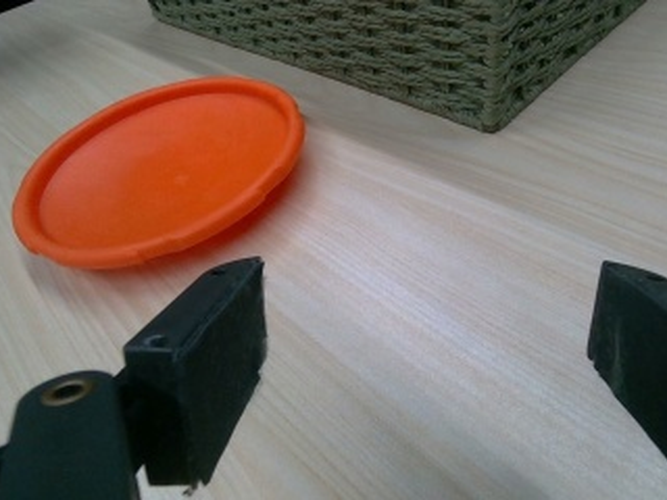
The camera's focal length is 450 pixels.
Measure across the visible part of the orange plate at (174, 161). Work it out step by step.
True size ≈ 14.4 cm
Edge pixels: (21, 241), (295, 104)
Size in pixels = √((295 - 21)² + (241 - 104)²) = 306 px
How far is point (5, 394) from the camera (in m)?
0.177
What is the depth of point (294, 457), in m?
0.145
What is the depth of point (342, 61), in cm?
28.3
